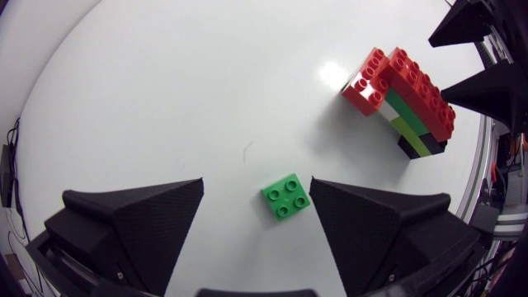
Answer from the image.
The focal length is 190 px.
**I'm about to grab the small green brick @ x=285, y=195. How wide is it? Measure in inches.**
1.2 in.

